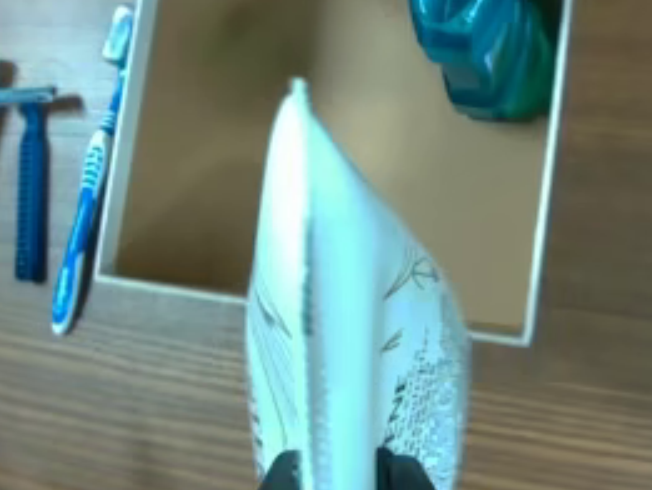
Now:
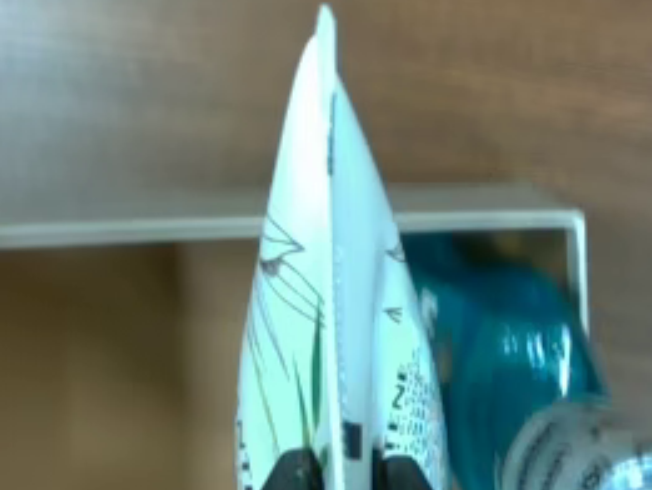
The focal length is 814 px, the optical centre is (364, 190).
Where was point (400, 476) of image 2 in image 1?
on the gripper
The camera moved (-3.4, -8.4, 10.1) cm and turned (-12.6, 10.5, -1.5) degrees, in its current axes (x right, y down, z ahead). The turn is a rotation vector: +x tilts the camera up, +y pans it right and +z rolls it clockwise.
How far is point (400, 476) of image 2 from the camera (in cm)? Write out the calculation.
In image 1: it moves with the camera, so can't triangulate
Estimated depth ≈ 8.3 cm
